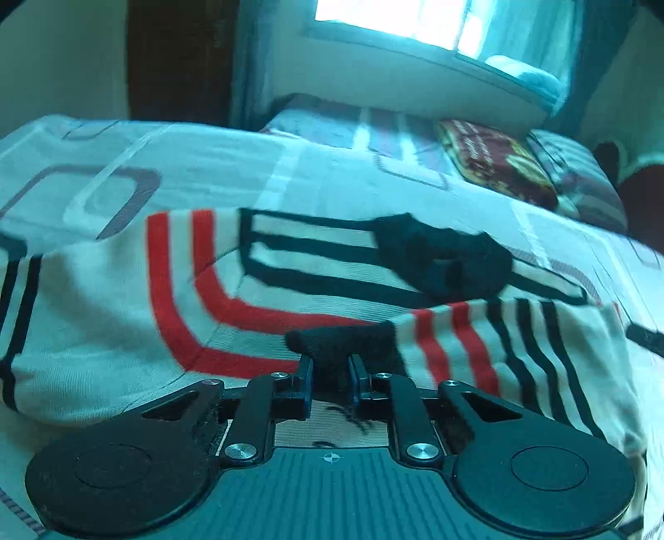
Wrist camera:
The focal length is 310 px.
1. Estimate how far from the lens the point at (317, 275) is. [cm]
24.0 cm
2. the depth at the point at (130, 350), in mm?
166 mm
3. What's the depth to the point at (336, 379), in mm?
178 mm
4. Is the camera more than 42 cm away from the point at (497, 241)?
nope
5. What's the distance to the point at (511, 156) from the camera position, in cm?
111.8 cm
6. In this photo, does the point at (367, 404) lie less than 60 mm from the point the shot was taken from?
nope
